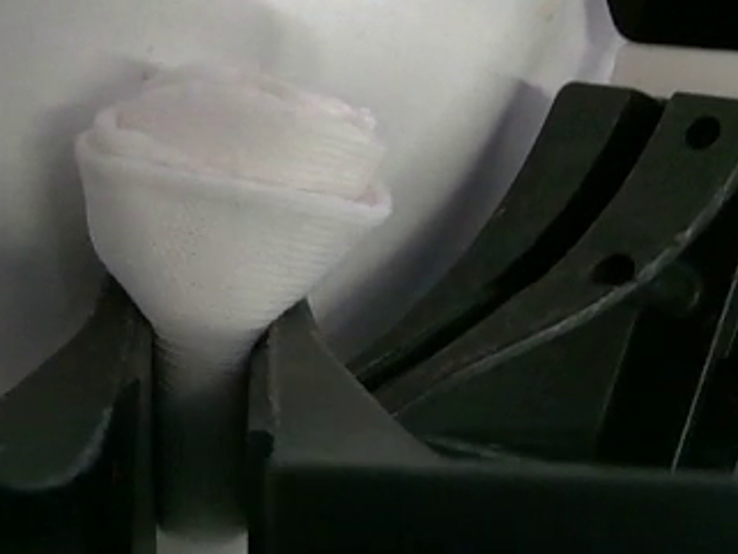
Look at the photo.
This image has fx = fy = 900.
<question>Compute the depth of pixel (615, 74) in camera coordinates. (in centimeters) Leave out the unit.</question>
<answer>23.9</answer>
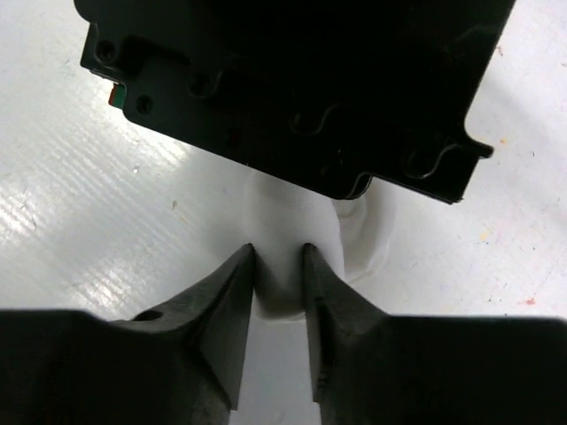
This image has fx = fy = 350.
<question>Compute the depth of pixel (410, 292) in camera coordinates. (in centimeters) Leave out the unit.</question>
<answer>18.0</answer>
